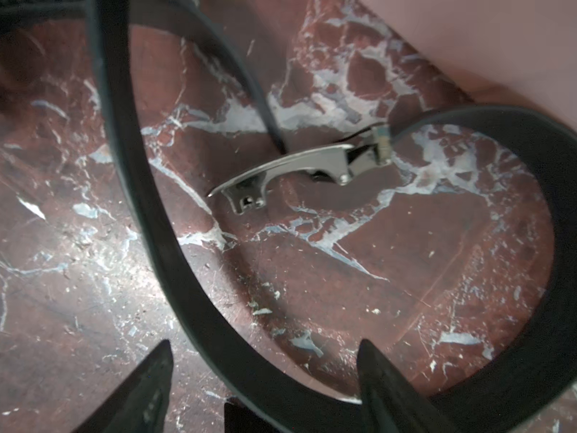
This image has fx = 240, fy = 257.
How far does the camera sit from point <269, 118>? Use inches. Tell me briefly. Point <269, 118> is at a depth of 5.3 in.
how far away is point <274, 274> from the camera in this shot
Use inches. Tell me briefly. Along the camera's viewing axis, point <274, 274> is 6.1 in out.
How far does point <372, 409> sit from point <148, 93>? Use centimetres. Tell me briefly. Straight-line distance, point <148, 93> to point <372, 409>: 16.2 cm.
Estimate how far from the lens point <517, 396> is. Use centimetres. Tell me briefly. Point <517, 396> sits 18.0 cm from the camera.
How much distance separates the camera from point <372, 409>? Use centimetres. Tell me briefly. Looking through the camera, point <372, 409> is about 8.7 cm away.
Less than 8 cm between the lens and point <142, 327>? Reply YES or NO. NO
